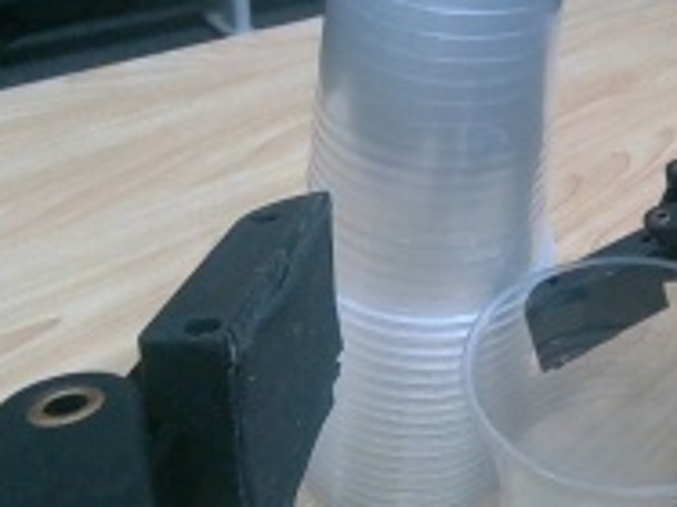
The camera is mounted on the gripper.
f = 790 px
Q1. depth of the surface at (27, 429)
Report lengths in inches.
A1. 2.8 in

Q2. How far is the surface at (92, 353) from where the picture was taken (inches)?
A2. 12.1 in

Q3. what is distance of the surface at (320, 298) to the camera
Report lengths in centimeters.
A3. 9.7 cm

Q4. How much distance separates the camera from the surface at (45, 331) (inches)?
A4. 12.5 in

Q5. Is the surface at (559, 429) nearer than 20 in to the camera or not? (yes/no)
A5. Yes

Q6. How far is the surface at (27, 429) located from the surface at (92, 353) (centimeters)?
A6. 24.6 cm

